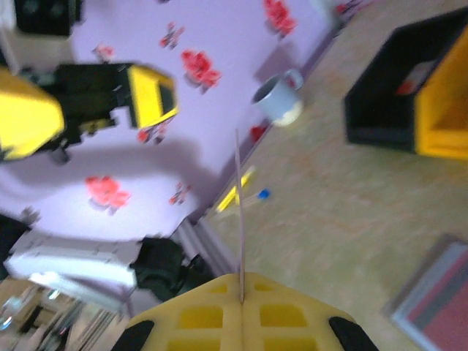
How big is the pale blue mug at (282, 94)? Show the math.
Actual span ~ 11.4 cm
Edge pixels: (268, 79), (300, 112)
Span in pixels = sqrt((300 - 268)**2 + (112 - 79)**2) = 46 px
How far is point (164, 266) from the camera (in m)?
0.444
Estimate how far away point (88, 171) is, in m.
0.709
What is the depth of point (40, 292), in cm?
107.9
